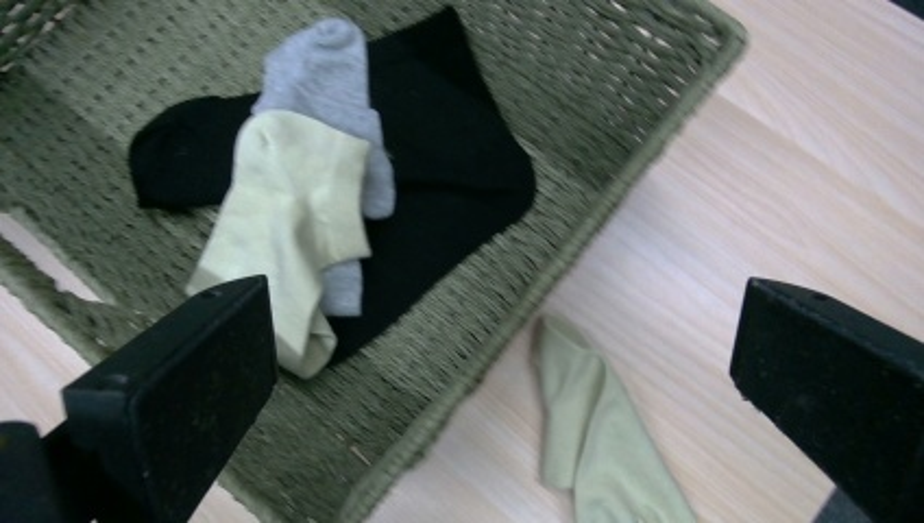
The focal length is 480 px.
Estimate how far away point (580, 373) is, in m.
0.275
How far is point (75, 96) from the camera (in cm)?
32.4
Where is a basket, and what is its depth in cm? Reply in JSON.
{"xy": [602, 68], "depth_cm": 25.2}
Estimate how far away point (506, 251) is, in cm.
28.9
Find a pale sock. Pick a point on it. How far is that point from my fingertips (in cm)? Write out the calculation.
Where the fingertips would meet: at (498, 288), depth: about 11.2 cm
Pale sock: at (286, 232), depth: about 25.0 cm
Ahead = object depth - fingertip depth = 25.0 - 11.2 = 13.8 cm
Right of the fingertips: about -10.1 cm
Down from the fingertips: about -2.2 cm
Distance = sqrt(ahead^2 + right^2 + down^2) = sqrt(13.8^2 + (-10.1)^2 + (-2.2)^2) = 17.2 cm
